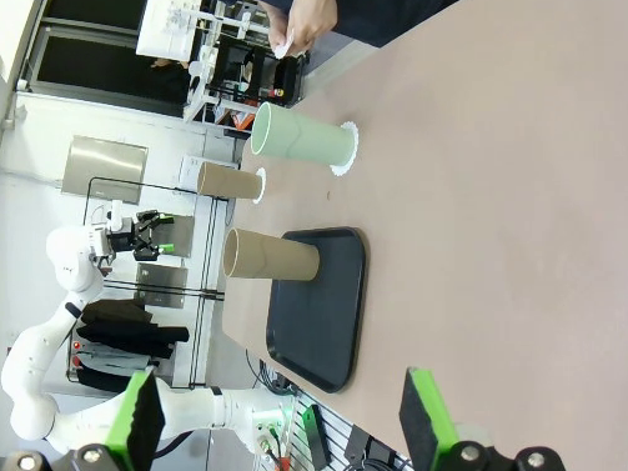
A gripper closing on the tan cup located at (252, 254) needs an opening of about 71 mm.
